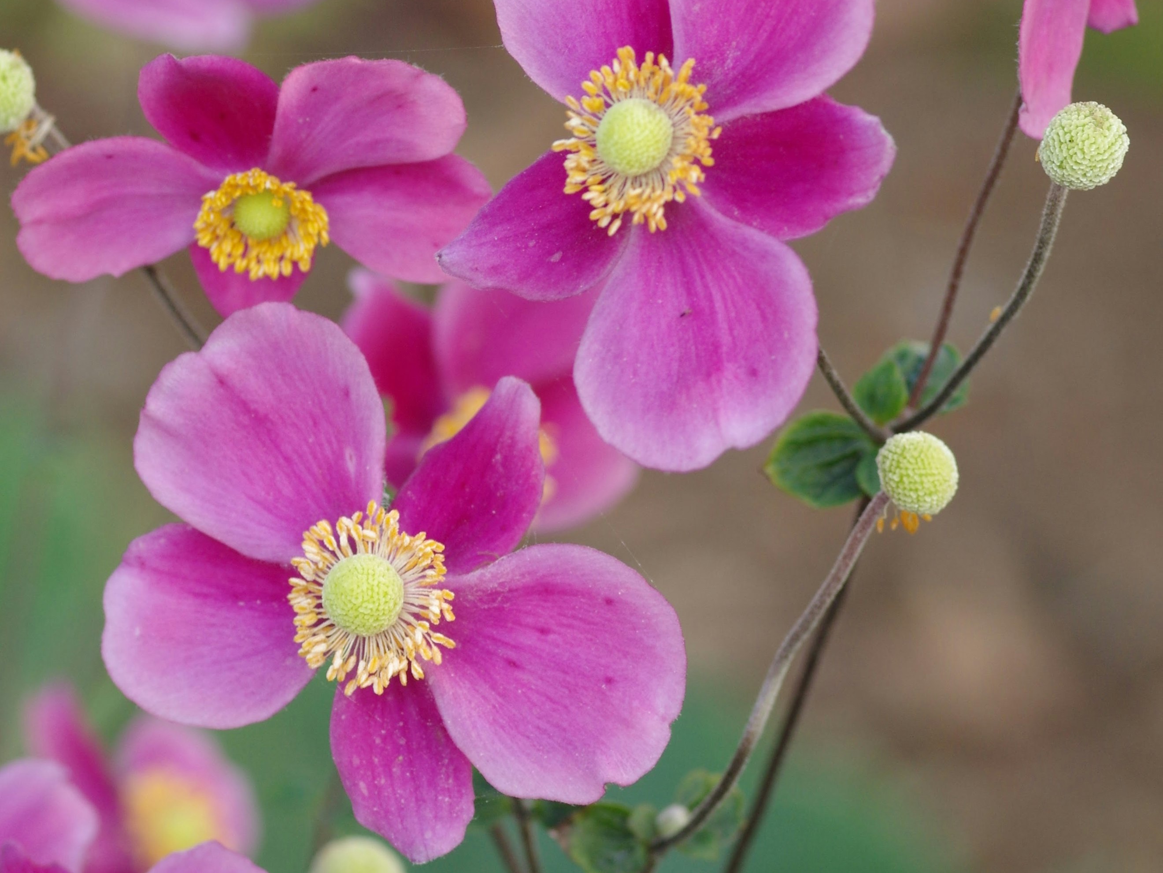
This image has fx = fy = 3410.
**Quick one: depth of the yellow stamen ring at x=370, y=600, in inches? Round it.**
13

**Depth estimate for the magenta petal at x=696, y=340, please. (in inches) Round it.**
14

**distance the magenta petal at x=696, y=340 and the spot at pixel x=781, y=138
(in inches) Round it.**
1

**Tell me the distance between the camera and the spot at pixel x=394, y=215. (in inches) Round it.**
14

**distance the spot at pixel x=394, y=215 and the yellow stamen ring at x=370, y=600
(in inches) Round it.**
2

